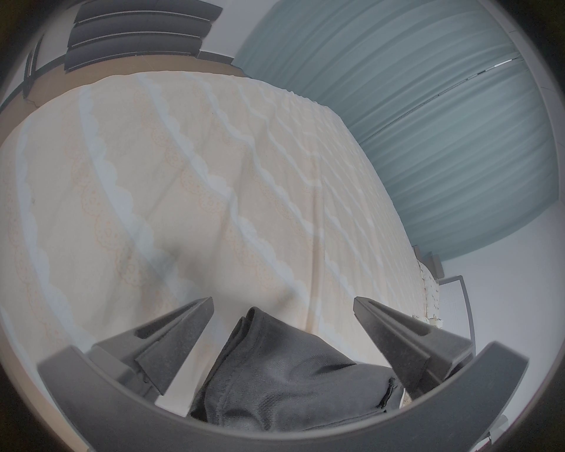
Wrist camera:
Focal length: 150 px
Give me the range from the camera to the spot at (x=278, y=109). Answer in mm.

approx. 290 millimeters

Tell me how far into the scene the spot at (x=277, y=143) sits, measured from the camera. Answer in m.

approx. 0.237 meters

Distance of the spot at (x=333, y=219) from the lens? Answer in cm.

approx. 25.0 centimeters

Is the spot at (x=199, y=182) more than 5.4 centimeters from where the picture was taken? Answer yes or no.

yes

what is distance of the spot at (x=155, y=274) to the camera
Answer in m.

approx. 0.080 meters

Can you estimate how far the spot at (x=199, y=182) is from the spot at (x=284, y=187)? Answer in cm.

approx. 11.2 centimeters

